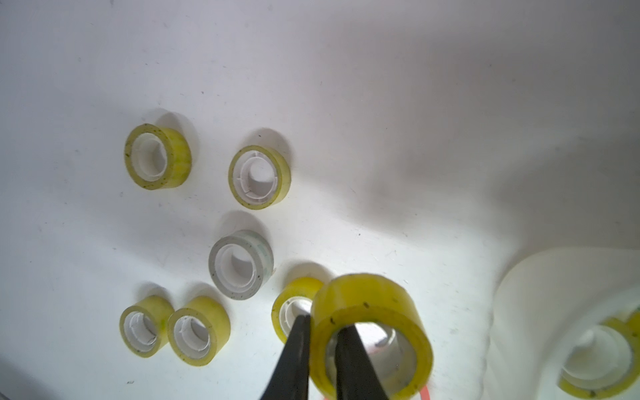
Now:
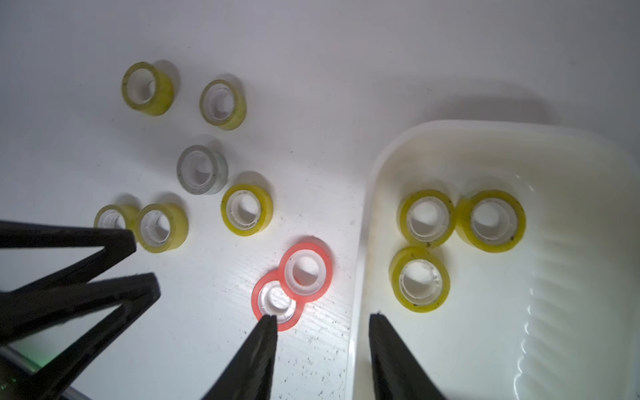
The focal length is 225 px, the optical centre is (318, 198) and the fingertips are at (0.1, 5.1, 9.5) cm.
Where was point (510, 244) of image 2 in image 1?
out of view
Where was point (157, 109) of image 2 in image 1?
[173, 183]
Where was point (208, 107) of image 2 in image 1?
[240, 181]
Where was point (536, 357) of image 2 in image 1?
out of view
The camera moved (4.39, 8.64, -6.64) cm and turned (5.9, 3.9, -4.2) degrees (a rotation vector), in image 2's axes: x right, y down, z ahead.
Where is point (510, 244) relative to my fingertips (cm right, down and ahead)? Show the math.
Same point in image 1: out of view, so can't triangulate
Depth ≈ 18.2 cm
Right of the camera ≈ 15.6 cm
Down from the camera ≈ 3.5 cm
From the fingertips = (right, down, depth) − fingertips = (15.6, 3.5, 18.2) − (0.1, 5.1, 9.5) = (15.5, -1.6, 8.7) cm
Between the fingers? no
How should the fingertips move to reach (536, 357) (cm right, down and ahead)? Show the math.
Same point in image 1: out of view, so can't triangulate
Depth ≈ 18.9 cm
Right of the camera ≈ 18.4 cm
Down from the camera ≈ 12.5 cm
From the fingertips = (right, down, depth) − fingertips = (18.4, 12.5, 18.9) − (0.1, 5.1, 9.5) = (18.3, 7.4, 9.4) cm
Between the fingers? no
